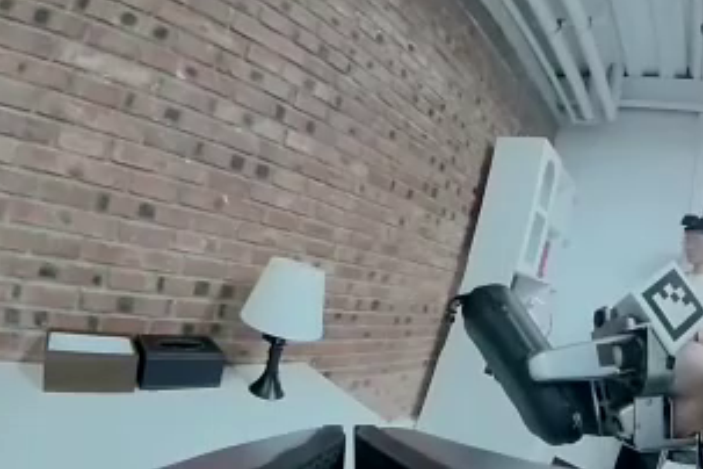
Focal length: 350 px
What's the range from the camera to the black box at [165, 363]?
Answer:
75.0 centimetres
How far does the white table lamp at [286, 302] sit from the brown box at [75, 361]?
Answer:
49.0 centimetres
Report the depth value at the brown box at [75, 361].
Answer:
61.0 centimetres
